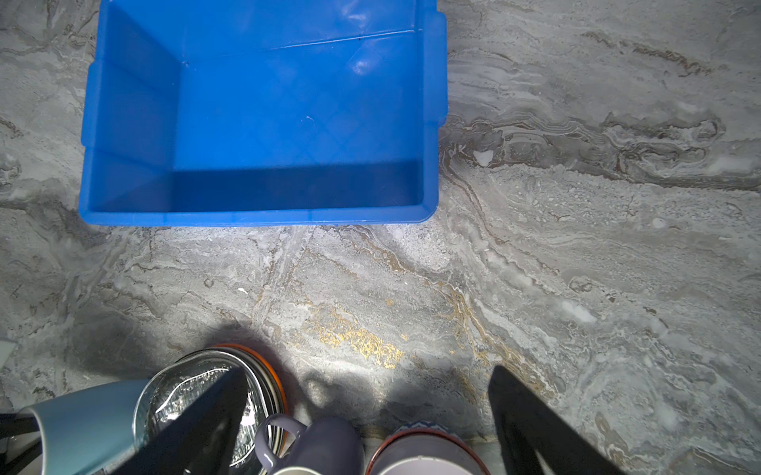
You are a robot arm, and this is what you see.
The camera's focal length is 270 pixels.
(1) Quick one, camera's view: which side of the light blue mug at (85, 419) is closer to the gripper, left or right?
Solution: Right
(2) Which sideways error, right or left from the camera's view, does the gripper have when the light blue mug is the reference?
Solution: Right
